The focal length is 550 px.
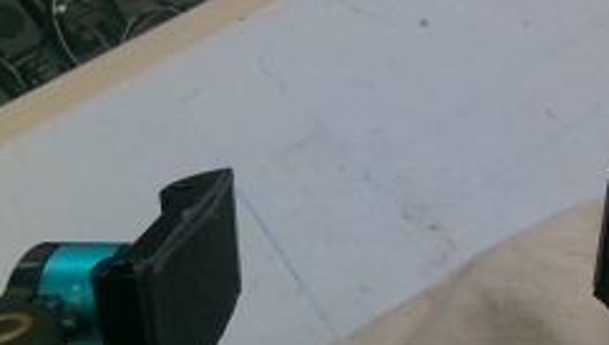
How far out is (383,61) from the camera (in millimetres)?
307

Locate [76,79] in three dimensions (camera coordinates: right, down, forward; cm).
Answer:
(-15.8, -6.5, 40.3)

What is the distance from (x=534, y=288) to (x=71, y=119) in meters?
0.292

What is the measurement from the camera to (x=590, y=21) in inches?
11.27

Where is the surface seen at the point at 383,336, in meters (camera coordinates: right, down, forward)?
(0.025, 0.050, 0.166)

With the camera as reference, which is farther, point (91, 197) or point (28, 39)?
point (28, 39)

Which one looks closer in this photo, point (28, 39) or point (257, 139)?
point (257, 139)

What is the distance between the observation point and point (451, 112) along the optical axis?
271 millimetres

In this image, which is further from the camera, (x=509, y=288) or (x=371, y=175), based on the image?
(x=371, y=175)

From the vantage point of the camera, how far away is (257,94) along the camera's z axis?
31.7 centimetres

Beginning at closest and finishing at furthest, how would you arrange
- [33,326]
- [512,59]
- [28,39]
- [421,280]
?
[33,326]
[421,280]
[512,59]
[28,39]

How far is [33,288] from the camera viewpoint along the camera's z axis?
80mm

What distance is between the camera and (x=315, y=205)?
10.12 inches

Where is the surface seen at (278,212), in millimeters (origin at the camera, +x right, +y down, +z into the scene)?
(-12, 19, 260)

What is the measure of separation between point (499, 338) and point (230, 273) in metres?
0.082

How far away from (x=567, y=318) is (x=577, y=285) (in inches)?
0.47

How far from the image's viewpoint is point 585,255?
15.0 centimetres

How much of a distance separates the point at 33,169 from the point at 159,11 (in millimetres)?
1398

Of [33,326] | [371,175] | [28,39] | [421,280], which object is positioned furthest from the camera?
[28,39]

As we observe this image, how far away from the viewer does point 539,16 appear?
298 millimetres

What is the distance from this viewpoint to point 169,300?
0.247ft

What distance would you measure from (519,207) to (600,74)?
0.304ft

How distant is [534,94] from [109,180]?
226mm
